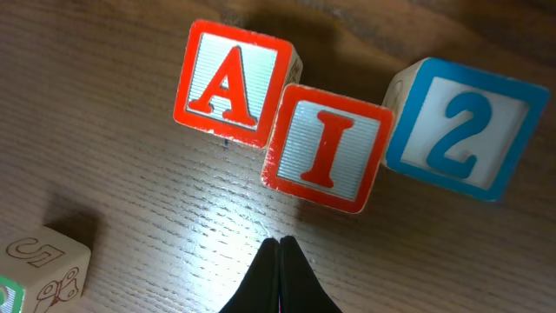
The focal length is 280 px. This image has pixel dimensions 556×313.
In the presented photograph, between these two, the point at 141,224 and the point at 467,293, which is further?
the point at 141,224

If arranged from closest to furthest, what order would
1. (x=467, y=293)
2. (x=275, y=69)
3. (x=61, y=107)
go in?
1. (x=275, y=69)
2. (x=467, y=293)
3. (x=61, y=107)

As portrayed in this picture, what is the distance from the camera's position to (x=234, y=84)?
78mm

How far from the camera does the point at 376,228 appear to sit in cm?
10.7

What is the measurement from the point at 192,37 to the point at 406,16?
71mm

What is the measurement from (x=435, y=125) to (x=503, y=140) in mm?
16

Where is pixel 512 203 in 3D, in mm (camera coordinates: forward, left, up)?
(97, -83, -17)

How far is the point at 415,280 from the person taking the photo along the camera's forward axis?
10.7 cm

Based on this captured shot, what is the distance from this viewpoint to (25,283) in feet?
0.34

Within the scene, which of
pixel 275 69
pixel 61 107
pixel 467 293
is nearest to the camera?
pixel 275 69

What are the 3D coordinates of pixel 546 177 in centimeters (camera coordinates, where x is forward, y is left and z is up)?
(9.4, -9.1, -0.8)

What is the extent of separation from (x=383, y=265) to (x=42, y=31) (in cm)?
17.2

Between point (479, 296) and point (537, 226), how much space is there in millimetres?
32

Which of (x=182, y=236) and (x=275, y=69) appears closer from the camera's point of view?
(x=275, y=69)

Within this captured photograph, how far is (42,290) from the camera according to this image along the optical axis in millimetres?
111

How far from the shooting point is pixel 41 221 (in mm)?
135

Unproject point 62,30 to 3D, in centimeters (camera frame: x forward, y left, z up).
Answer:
(11.9, 9.0, 5.3)

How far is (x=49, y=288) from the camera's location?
11.4 centimetres

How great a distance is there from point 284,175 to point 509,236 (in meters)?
0.09

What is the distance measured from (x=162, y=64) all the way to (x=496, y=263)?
0.482 ft

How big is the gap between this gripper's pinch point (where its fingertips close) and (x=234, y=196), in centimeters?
3.2

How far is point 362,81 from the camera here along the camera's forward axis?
100 mm

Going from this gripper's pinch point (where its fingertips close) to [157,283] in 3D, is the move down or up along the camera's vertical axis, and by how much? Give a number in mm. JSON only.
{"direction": "down", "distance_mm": 24}

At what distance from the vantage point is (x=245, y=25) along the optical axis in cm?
10.5

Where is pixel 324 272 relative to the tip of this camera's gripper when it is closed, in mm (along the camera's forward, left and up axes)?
(18, -20, -12)

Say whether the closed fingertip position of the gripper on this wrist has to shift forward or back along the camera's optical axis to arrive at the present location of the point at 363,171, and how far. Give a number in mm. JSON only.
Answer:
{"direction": "back", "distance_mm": 20}

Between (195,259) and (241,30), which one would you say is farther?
(195,259)
